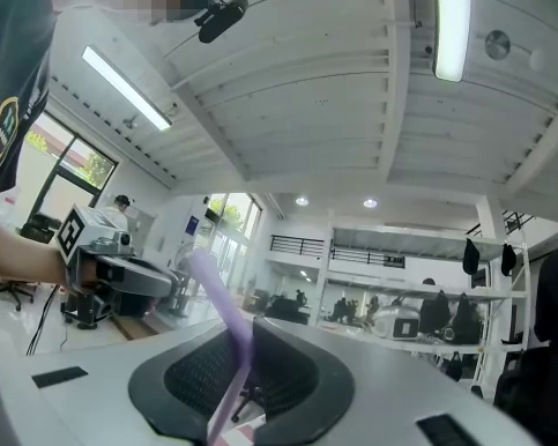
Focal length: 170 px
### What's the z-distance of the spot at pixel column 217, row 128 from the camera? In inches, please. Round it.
It's about 87 inches away.

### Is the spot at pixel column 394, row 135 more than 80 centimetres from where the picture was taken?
Yep

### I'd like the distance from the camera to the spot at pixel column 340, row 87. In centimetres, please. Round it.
Estimated at 145 centimetres.

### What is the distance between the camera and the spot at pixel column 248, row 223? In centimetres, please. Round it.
It's roughly 641 centimetres from the lens.

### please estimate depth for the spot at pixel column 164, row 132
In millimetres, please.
I'd say 2352 millimetres.

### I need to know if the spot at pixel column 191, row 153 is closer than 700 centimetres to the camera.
Yep

